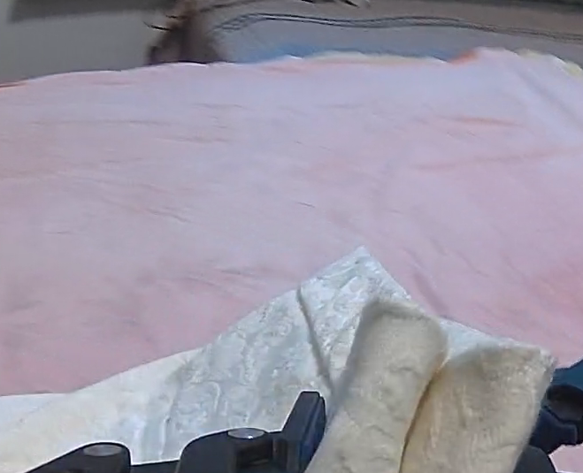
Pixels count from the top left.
Q: Relative to the spot located at column 428, row 423, how far back does the surface at column 373, row 169 sit?
A: 46.4 cm
Q: Depth estimate for the surface at column 527, row 283, please.
A: 42.5 cm
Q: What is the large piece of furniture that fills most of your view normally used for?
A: It looks like a bed, which is normally used for sleeping or resting on.
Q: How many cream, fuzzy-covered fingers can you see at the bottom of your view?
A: There are two cream, fuzzy-covered fingers.
Q: The surface at column 408, row 69 to the spot located at column 428, row 423, how far?
A: 75.7 cm
Q: What's the range from the camera to the surface at column 222, row 141?
A: 59.0 cm
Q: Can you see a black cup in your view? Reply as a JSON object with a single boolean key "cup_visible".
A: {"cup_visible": false}
